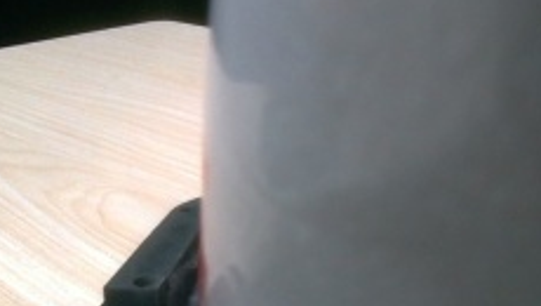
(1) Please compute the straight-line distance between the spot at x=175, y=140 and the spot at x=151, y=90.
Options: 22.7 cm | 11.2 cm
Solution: 11.2 cm
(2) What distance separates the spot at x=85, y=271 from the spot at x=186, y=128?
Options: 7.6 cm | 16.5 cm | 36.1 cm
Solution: 16.5 cm
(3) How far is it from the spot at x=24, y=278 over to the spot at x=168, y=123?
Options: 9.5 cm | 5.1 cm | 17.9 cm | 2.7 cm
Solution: 17.9 cm
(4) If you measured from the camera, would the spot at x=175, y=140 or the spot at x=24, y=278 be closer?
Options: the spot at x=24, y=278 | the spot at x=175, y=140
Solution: the spot at x=24, y=278
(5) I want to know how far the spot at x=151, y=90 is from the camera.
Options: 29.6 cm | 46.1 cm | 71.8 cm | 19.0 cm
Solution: 46.1 cm
